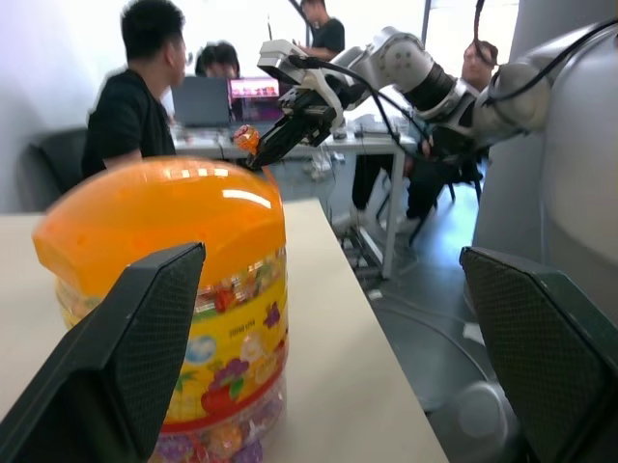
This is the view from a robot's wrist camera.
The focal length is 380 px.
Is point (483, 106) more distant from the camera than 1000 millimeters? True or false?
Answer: False
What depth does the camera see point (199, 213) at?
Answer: Roughly 186 millimeters
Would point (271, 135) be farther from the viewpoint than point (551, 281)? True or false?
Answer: True
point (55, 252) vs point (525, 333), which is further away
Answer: Point (55, 252)
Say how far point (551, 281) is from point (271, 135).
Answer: Roughly 369 millimeters
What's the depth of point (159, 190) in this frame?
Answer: Roughly 196 millimeters
